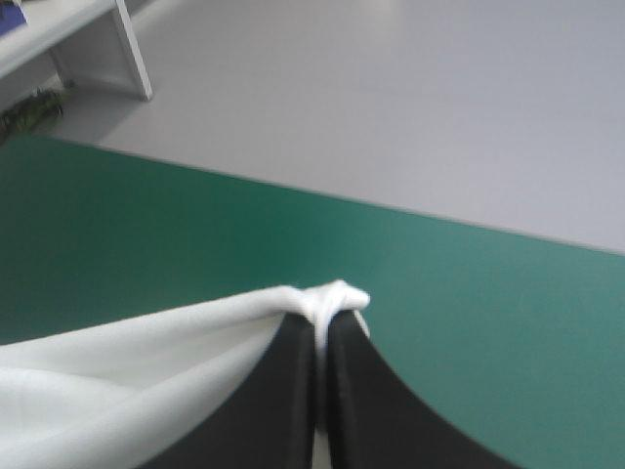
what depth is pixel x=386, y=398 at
78 millimeters.
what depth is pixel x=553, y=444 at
506 millimeters.
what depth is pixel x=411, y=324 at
614 millimeters.
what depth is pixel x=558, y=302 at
625 millimeters.
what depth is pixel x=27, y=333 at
637 millimeters.
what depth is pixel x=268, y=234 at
736 millimeters.
